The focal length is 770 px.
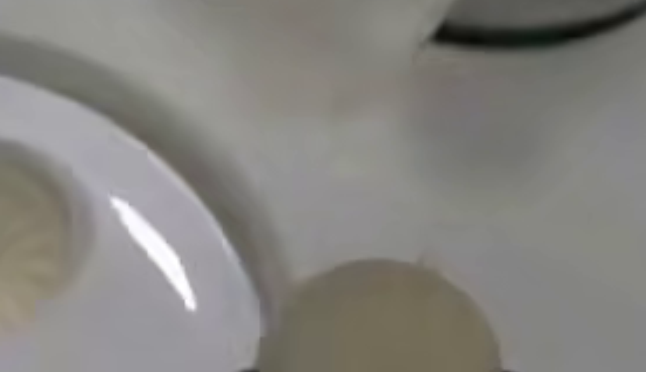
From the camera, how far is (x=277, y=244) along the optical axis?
42.7 centimetres

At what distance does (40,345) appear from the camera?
15.20 inches

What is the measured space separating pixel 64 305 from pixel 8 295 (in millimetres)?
27

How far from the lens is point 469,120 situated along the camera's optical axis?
1.507 ft

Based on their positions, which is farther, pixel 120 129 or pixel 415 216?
pixel 415 216

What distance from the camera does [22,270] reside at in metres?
0.383

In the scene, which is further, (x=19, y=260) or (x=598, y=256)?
(x=598, y=256)

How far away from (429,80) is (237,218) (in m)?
0.139

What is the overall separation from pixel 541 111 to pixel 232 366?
0.241 metres

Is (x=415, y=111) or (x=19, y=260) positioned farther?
(x=415, y=111)

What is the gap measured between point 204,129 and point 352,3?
205 millimetres

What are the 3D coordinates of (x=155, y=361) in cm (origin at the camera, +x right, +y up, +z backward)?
(-8.7, -9.2, -39.8)

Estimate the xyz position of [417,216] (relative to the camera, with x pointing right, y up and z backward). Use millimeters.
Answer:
(56, -18, -450)

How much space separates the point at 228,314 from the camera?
402mm

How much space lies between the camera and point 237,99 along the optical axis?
422 millimetres

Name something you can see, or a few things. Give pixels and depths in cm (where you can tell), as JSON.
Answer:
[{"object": "plate", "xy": [202, 232], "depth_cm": 39.3}, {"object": "bun", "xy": [378, 359]}]

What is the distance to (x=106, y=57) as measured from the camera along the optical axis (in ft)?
1.320

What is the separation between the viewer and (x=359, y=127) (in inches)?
17.34
